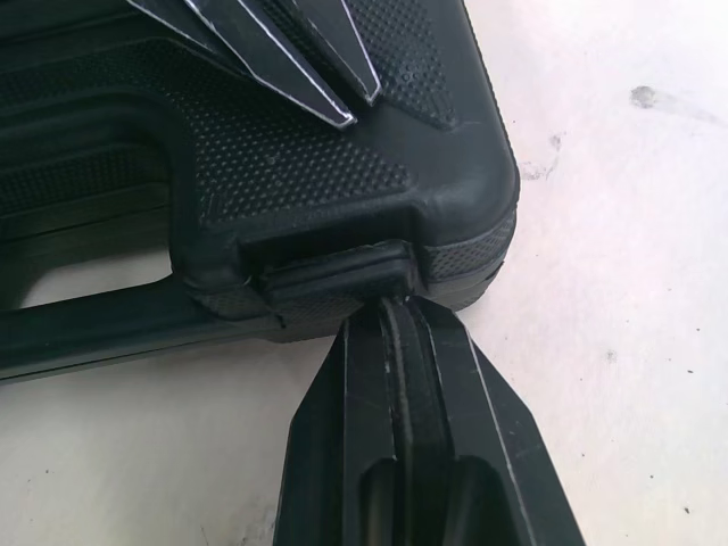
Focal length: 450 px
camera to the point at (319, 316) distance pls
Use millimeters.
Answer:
96 mm
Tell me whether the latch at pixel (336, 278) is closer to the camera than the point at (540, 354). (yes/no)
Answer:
yes
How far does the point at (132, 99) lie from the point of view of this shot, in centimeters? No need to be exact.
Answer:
10 cm
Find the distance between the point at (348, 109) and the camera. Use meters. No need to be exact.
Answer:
0.08 m
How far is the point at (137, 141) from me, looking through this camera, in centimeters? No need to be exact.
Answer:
10 cm
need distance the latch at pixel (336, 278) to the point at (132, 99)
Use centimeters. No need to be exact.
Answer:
6 cm
